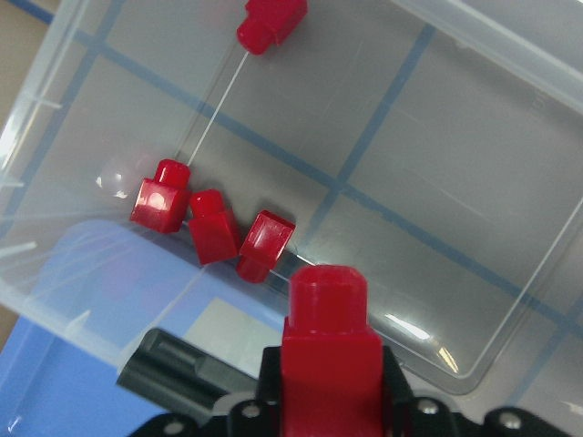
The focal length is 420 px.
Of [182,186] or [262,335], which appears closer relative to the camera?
[262,335]

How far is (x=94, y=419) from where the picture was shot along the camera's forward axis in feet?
1.27

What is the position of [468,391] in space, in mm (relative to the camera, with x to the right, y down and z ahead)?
(155, 152, 375)

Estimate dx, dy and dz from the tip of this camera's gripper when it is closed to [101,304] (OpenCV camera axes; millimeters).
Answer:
(-117, -12, 69)

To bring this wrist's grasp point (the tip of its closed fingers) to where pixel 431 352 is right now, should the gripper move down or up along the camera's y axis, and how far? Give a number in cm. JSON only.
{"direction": "down", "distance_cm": 5.9}

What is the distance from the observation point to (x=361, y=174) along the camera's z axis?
0.36 meters

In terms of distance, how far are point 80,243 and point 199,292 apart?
0.08 meters

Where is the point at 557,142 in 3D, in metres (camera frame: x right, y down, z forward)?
(0.220, -0.065, 0.352)

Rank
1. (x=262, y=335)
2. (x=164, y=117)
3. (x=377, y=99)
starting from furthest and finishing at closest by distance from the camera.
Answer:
(x=377, y=99)
(x=164, y=117)
(x=262, y=335)

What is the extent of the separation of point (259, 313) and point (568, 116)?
11.80 inches

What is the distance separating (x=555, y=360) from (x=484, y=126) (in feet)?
0.71

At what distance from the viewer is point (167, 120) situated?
33.1 centimetres

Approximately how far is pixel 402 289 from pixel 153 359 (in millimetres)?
231

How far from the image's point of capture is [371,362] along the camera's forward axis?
131 mm

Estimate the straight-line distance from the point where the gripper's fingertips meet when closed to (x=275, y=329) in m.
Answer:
0.14

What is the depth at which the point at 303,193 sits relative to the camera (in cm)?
36.1

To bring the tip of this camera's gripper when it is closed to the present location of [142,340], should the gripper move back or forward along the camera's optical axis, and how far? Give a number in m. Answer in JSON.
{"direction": "forward", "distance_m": 0.042}

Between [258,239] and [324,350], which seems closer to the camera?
[324,350]

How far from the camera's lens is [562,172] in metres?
0.35

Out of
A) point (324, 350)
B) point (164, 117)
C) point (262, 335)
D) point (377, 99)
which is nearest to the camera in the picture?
point (324, 350)

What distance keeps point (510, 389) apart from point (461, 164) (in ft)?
0.67

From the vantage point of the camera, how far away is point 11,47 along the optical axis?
35.9 centimetres

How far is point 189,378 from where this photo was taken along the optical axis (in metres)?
0.20

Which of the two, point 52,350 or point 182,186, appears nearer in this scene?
point 182,186

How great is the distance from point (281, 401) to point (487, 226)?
290mm

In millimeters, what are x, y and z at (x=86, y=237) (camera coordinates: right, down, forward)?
(-136, 11, 276)

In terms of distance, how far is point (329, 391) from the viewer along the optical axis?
12.9 centimetres
